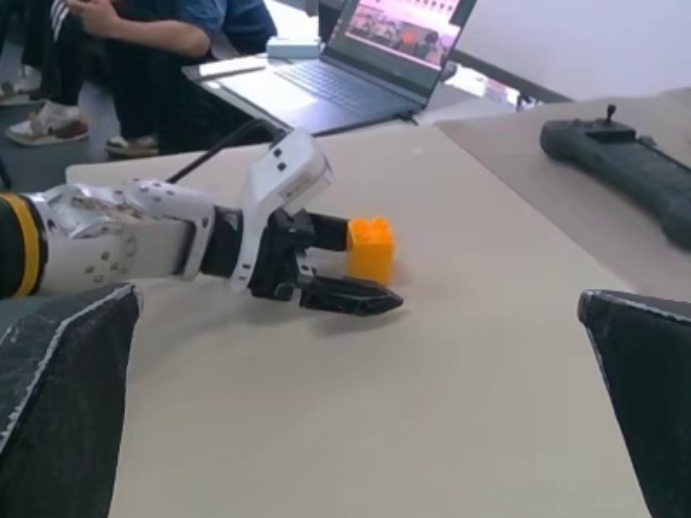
<question>Which is nearer to us in this shot, the point at x=182, y=267 or the point at x=665, y=515?</question>
<answer>the point at x=665, y=515</answer>
<question>Tell me the distance from the camera to the point at x=129, y=262.</question>
<answer>40.4 cm</answer>
<question>So how far away from us is the point at x=12, y=376 in this picture?</question>
<answer>6.8 cm</answer>
<question>depth of the point at x=200, y=382</question>
<answer>41.3 cm</answer>
<question>is the point at x=322, y=47 behind the point at x=445, y=182 depth-wise</question>
<answer>yes</answer>
<question>How far is it from the point at x=322, y=47 over to the point at x=665, y=515?</question>
<answer>142.2 cm</answer>
